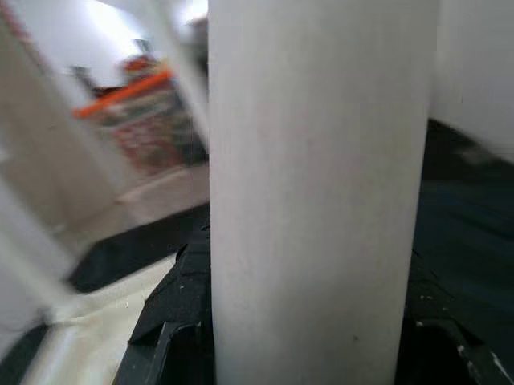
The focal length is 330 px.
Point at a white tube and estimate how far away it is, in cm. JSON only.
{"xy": [321, 192], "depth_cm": 5.2}
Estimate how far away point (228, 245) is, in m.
0.056
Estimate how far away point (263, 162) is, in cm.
5.3
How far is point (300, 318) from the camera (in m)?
0.054
